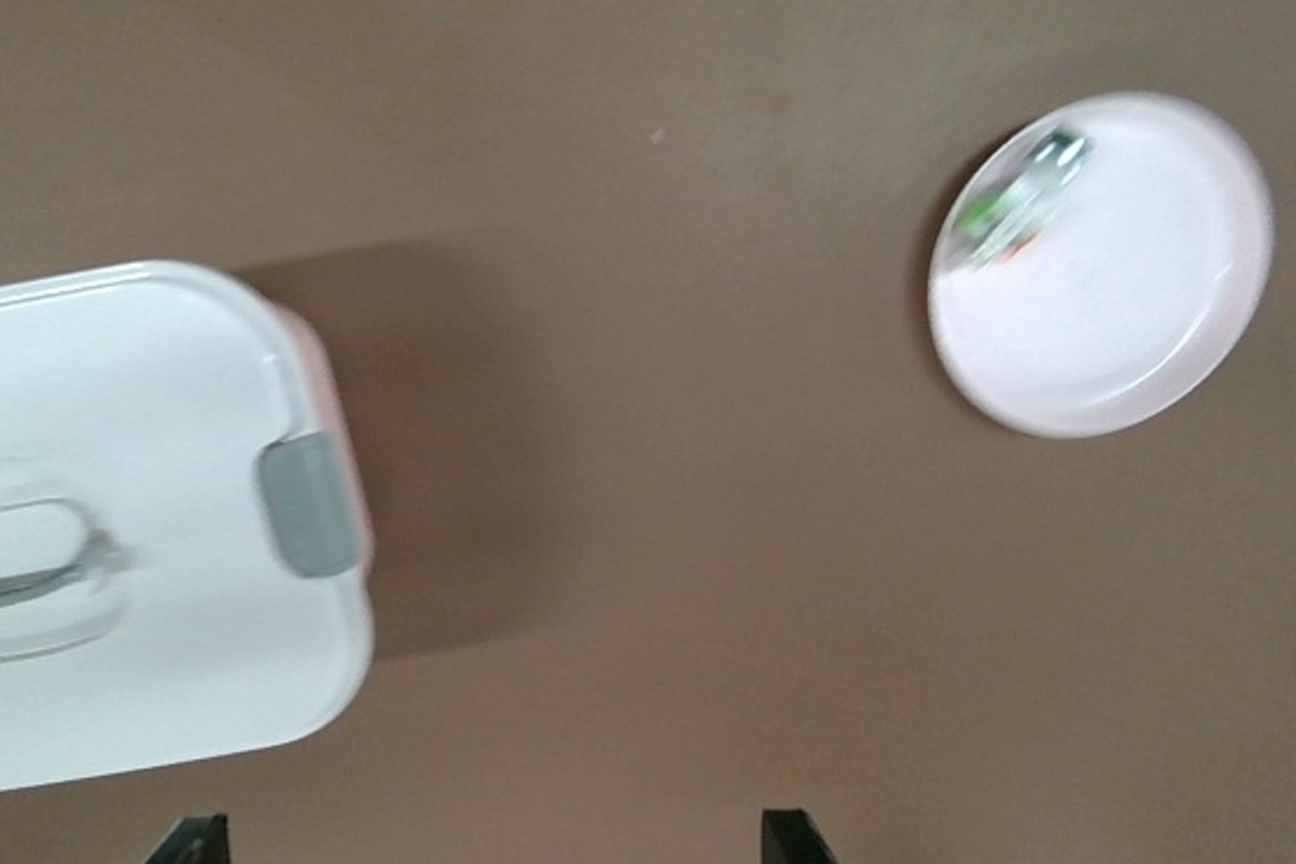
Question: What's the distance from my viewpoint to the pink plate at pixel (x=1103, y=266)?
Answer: 51.9 cm

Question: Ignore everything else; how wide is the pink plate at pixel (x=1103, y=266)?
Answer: 20.2 cm

